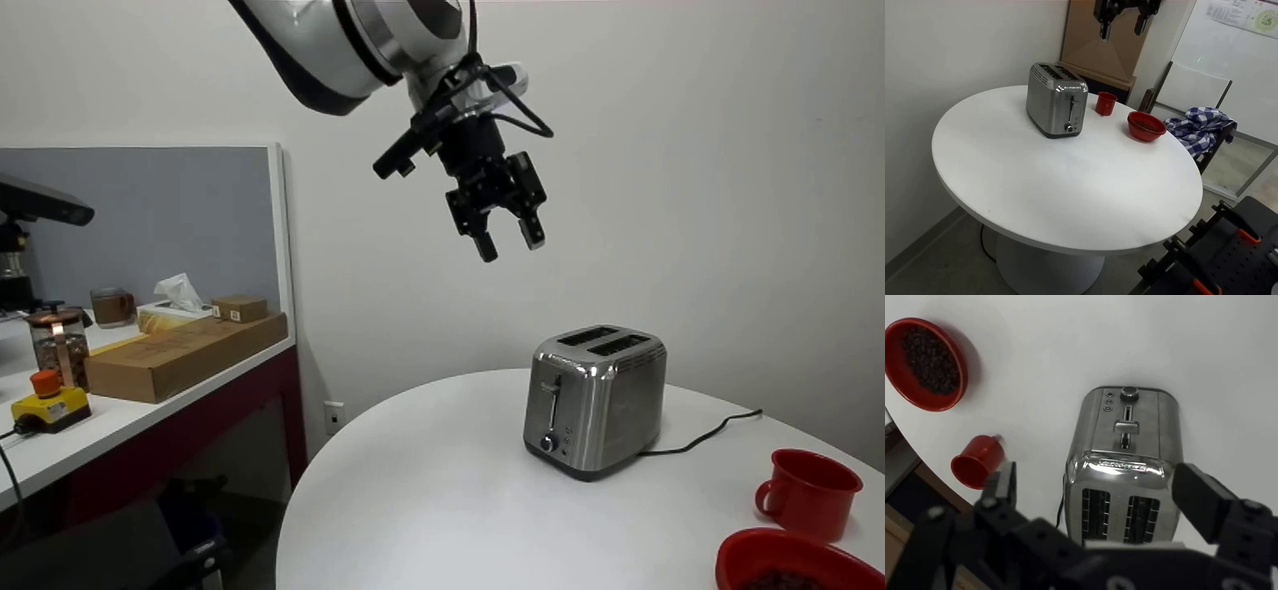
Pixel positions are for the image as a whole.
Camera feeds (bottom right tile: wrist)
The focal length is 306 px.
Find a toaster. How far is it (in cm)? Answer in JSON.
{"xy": [1121, 486], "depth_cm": 38.2}
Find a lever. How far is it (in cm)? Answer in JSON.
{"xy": [1126, 427], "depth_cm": 40.9}
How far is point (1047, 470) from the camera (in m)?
0.678
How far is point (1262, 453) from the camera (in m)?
0.503
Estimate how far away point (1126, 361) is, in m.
0.483
